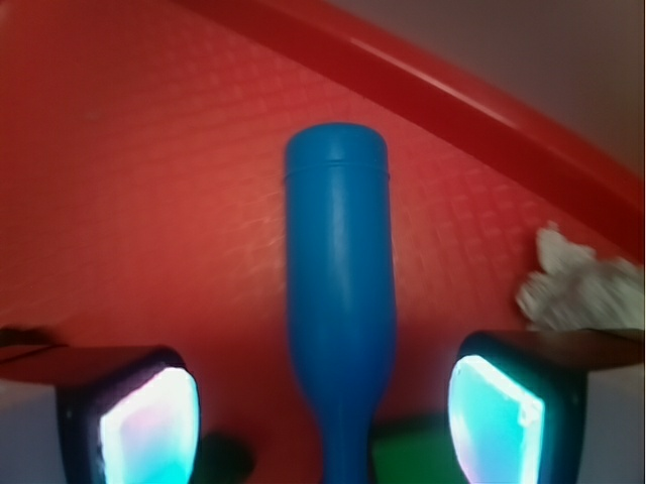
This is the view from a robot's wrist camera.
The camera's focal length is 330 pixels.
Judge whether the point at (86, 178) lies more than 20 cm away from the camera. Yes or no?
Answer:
No
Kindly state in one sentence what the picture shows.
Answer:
The picture shows a blue, bottle-shaped object lying on a red textured surface between two gripper fingers with glowing pads.
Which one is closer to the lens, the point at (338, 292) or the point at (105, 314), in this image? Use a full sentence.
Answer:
Depth-wise, of the point at (338, 292) and the point at (105, 314), the nearer is the point at (338, 292).
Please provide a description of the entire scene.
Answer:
A smooth blue object with a wide, rounded top and a narrower lower part lies on a textured red surface with a raised edge. A crumpled whitish item is on the right, and part of a green object is visible near the bottom. Two gripper fingers with brightly glowing pads extend into view from the lower left and lower right.
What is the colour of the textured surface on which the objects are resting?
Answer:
The surface is red.
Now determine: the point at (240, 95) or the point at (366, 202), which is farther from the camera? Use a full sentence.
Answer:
Of the point at (240, 95) and the point at (366, 202), the more remote from the camera is the point at (240, 95).
